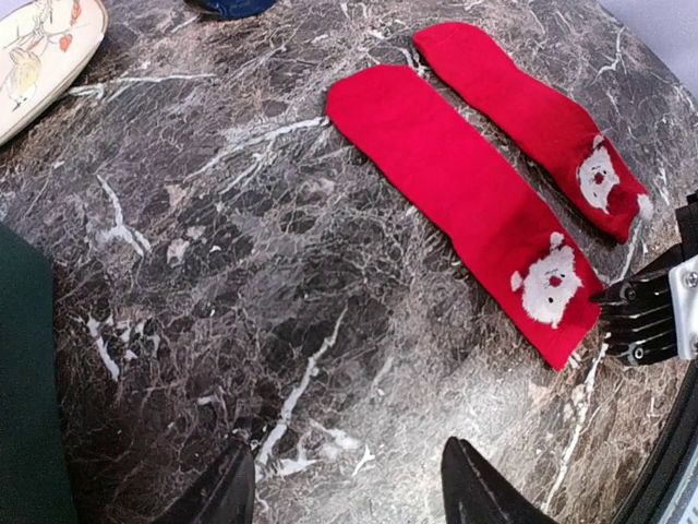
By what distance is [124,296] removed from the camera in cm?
18.5

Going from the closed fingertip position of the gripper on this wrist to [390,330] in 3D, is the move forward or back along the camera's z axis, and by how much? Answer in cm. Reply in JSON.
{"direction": "forward", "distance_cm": 10.5}

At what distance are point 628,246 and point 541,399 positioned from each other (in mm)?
145

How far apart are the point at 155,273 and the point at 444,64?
0.806ft

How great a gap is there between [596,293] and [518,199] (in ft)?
0.270

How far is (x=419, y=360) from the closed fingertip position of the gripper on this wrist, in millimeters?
110

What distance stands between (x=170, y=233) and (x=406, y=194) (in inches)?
5.48

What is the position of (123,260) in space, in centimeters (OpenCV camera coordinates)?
(-12.4, -0.2, 19.1)

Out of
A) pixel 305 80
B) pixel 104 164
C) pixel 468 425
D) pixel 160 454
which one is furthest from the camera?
pixel 305 80

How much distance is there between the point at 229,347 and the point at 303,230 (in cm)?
7.5

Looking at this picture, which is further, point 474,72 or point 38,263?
point 474,72

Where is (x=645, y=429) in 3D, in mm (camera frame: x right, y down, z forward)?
(222, 121, 191)

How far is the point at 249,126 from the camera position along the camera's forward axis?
0.735 feet

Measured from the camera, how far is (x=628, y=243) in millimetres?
232

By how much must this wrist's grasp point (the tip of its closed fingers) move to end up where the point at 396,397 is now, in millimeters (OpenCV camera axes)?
(27, 18, 95)

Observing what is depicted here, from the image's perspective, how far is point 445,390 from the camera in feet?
0.621

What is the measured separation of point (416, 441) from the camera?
0.180m

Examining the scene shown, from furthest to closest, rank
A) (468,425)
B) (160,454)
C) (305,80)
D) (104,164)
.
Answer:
(305,80)
(104,164)
(468,425)
(160,454)

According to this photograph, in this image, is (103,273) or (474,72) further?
(474,72)

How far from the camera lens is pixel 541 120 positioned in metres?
0.240

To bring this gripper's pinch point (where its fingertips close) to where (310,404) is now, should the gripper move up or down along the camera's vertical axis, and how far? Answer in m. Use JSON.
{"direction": "down", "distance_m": 0.019}

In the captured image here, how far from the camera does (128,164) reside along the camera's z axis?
0.683 ft

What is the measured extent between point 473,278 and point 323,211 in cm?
9.6

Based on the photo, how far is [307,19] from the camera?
0.261 meters

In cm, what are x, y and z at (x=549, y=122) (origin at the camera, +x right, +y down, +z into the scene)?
(15.8, -10.6, 23.9)

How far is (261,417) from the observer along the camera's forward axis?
176 millimetres
